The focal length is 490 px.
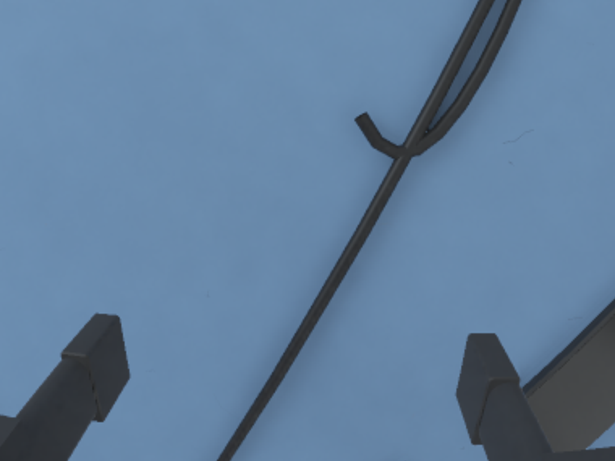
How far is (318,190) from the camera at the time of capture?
18.9 centimetres

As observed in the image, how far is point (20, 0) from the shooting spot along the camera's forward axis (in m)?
0.156

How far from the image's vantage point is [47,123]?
17.2 cm

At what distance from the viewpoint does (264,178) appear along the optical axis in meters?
0.186

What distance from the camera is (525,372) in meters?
0.224

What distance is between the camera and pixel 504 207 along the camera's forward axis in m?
0.198

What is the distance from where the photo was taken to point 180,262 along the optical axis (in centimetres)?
19.2

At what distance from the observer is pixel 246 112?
0.586 feet

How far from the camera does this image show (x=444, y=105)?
0.603ft
